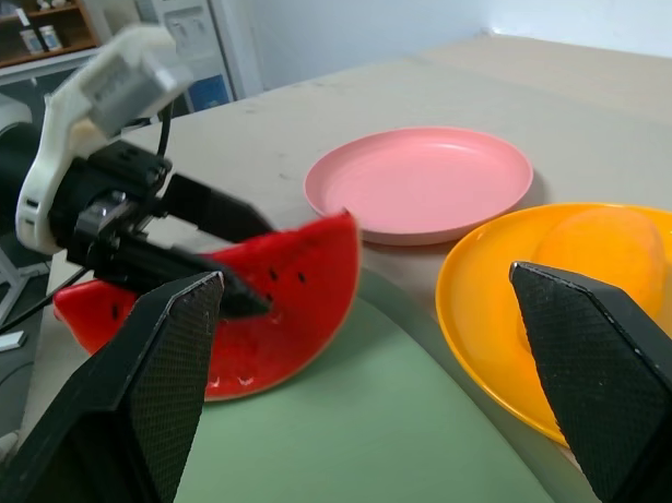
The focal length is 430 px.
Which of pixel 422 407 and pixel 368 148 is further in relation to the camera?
pixel 368 148

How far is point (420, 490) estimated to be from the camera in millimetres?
178

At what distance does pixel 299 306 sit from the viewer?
0.22 meters

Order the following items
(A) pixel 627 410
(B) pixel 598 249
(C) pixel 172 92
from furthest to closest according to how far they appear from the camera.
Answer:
(B) pixel 598 249 → (C) pixel 172 92 → (A) pixel 627 410

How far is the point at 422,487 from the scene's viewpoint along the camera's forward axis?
17.9 centimetres

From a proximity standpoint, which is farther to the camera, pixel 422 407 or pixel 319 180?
pixel 319 180

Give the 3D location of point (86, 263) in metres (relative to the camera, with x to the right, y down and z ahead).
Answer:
(-0.106, 0.005, 0.181)

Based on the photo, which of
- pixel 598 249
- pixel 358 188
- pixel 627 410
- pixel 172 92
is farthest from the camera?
pixel 358 188

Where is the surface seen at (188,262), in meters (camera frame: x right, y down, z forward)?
(-0.064, 0.005, 0.185)

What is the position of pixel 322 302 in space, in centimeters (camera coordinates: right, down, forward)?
(-0.7, 2.6, 22.2)

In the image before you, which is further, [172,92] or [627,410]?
[172,92]

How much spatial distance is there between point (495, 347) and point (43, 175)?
0.741ft

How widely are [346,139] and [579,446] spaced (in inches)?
18.32

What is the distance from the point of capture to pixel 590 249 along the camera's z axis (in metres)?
0.22

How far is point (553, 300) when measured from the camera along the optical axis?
0.09m

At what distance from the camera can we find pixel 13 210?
194 mm

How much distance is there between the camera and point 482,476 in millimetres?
178

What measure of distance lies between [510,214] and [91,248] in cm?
25.4

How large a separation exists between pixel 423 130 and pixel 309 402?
322 millimetres

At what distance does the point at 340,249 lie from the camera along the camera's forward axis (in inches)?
8.74

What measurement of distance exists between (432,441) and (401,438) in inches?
0.54

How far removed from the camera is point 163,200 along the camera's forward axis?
248 mm

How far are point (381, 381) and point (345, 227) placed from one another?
0.08 meters
